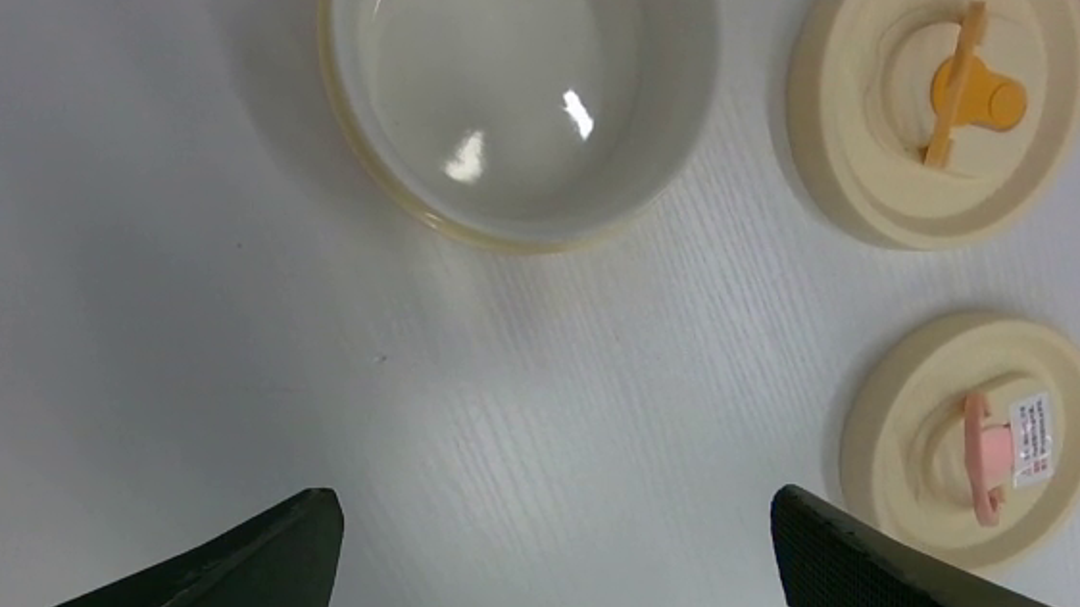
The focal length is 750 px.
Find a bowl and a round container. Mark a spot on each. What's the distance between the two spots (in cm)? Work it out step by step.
Bowl: at (523, 91), depth ~ 24.6 cm
Round container: at (883, 33), depth ~ 26.5 cm
Offset in the image plane ~ 13.1 cm
Depth offset = 26.5 - 24.6 = 1.9 cm
Total distance = sqrt(offset in the image plane**2 + depth offset**2) = sqrt(13.1**2 + 1.9**2) = 13.2 cm
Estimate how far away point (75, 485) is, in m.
0.25
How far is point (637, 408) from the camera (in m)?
0.29
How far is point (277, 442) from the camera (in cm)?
26.2
